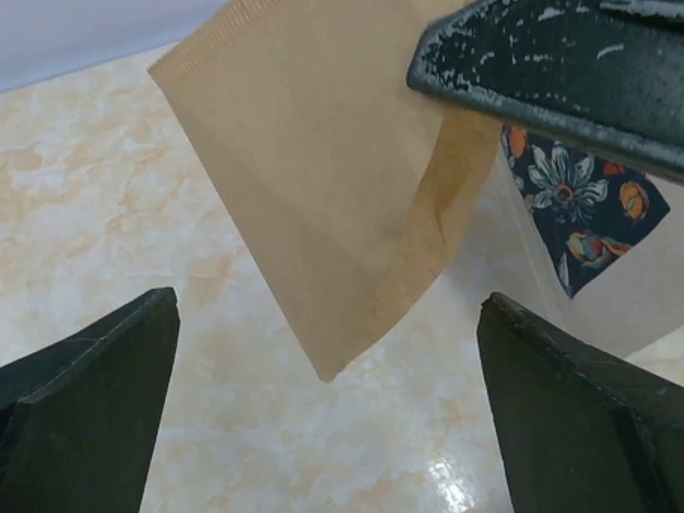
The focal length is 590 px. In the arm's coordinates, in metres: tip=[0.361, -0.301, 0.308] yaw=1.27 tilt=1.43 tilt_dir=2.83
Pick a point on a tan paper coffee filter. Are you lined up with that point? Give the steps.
Tan paper coffee filter: pixel (348, 175)
Going straight down, the gripper lands at: (321, 321)
Error right in the picture ≈ 0.004 m
Error up in the picture ≈ 0.022 m
Picture right, in the arm's axes = (cos(yaw), sin(yaw)) = (cos(1.27), sin(1.27)) = (0.296, 0.955)
Picture up, in the arm's axes = (-sin(yaw), cos(yaw)) = (-0.955, 0.296)
Move = error right * picture right + error up * picture up = 0.004 * (0.296, 0.955) + 0.022 * (-0.955, 0.296) = (-0.020, 0.010) m
Target = tip + move = (0.361, -0.301) + (-0.020, 0.010) = (0.341, -0.291) m
Length of the move = sqrt((-0.020)^2 + 0.010^2) = 0.022 m
Lined up (within 0.02 m)? 0.022 >= 0.02, so no
